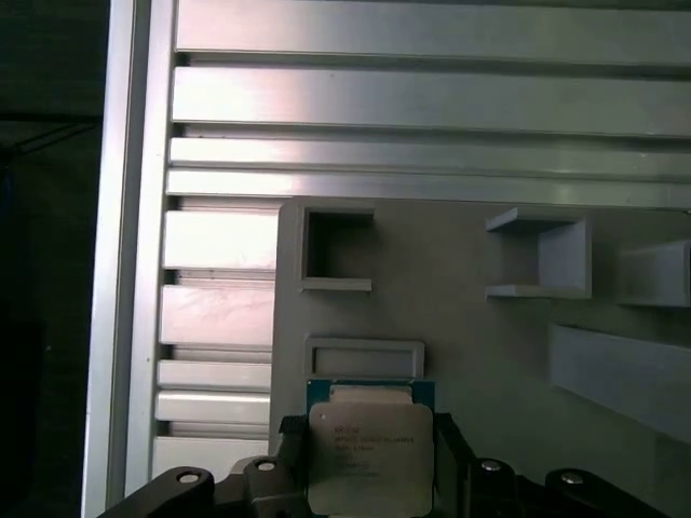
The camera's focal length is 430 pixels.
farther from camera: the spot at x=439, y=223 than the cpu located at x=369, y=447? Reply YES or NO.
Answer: YES.
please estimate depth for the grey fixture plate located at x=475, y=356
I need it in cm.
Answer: 21.8 centimetres.
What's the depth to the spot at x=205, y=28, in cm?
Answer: 23.5 centimetres.
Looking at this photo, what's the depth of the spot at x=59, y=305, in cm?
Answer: 107.6 centimetres.
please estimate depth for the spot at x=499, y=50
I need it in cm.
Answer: 23.4 centimetres.
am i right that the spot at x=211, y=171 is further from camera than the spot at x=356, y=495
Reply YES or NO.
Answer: YES.
